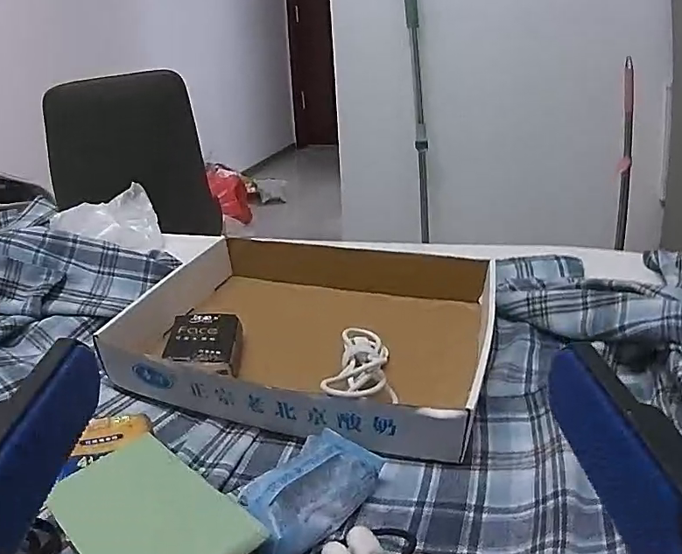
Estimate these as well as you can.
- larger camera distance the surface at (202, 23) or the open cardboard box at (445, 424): The surface at (202, 23)
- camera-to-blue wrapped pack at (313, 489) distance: 24 cm
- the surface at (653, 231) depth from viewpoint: 135 cm
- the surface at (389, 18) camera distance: 133 cm
